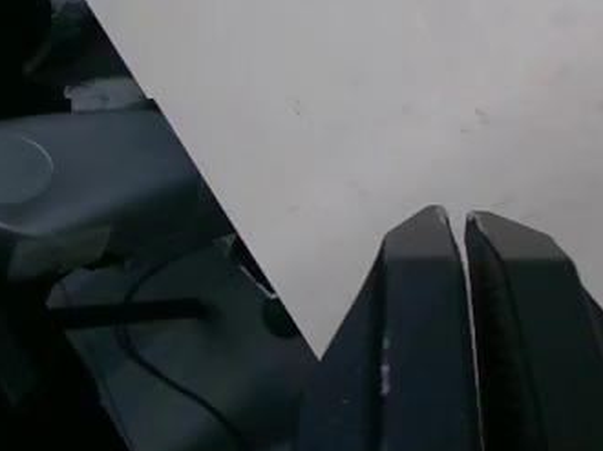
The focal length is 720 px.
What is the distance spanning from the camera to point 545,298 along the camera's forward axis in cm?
7.0

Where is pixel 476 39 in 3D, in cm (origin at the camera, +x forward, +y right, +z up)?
(19.1, 4.8, 5.2)

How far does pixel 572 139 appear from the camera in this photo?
6.83 inches

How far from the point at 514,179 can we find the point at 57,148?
0.297 metres

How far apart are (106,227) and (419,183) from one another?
263 mm

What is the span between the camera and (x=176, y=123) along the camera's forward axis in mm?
218

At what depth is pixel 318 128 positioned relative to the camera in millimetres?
201

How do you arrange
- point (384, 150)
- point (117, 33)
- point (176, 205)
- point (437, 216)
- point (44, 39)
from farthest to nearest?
point (44, 39)
point (176, 205)
point (117, 33)
point (384, 150)
point (437, 216)

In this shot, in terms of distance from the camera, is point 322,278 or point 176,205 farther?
point 176,205

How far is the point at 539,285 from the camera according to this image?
0.072 m

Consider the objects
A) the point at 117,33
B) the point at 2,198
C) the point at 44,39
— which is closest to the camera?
the point at 117,33

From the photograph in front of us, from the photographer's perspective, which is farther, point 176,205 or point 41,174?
point 176,205

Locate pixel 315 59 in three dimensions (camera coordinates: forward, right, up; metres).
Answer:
(0.208, 0.004, 0.049)

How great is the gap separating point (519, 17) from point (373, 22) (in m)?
0.043

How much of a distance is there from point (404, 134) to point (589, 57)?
5.3cm

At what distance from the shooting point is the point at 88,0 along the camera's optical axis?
24.6cm

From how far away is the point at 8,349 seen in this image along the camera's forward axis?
326mm

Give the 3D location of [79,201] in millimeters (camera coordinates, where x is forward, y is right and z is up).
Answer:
(397, -117, 13)

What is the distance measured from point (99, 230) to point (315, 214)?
241mm

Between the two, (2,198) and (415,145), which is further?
(2,198)

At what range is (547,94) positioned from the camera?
0.179 metres

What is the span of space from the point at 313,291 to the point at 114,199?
0.249 metres

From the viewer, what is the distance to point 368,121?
19.6 centimetres
